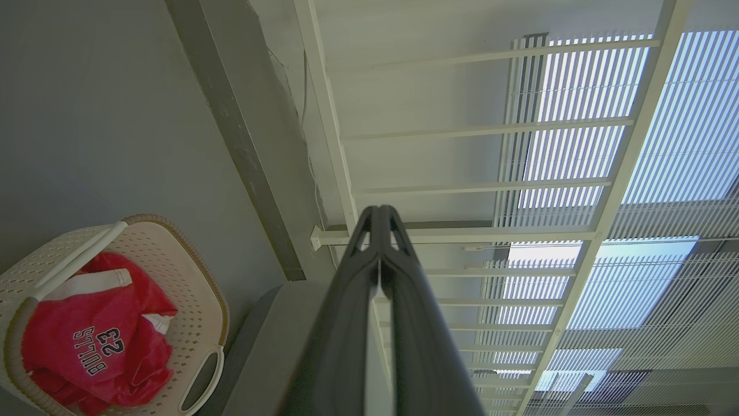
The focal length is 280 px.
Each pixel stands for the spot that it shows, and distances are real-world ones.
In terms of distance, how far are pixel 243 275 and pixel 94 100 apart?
498 millimetres

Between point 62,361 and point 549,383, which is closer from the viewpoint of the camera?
point 62,361

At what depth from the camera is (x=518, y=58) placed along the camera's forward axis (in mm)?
794

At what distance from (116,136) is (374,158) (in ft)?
2.541

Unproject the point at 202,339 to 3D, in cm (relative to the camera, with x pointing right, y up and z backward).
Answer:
(-28.1, -23.9, -46.8)

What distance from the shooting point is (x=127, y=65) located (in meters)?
0.461

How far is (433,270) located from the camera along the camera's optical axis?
1.115m

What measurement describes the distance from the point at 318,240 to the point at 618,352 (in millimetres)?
1745

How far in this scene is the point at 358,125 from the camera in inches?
40.09

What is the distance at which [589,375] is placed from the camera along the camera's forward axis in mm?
1602

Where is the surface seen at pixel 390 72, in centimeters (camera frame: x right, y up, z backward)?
(7.2, 40.4, -89.8)

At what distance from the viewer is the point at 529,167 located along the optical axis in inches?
34.53

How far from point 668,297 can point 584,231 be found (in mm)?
805

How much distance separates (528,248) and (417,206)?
17.47 inches

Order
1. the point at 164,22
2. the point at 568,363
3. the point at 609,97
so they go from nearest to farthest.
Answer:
the point at 164,22
the point at 609,97
the point at 568,363

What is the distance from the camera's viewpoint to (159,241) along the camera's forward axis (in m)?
0.394

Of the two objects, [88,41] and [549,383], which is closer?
[88,41]

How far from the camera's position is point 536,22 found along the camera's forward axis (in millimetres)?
763

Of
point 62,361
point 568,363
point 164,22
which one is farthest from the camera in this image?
point 568,363

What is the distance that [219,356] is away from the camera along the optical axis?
0.451m

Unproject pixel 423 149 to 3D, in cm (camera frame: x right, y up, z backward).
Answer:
(20.3, 18.2, -103.6)

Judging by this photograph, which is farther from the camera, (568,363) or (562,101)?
(568,363)

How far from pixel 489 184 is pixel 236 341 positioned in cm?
80.5
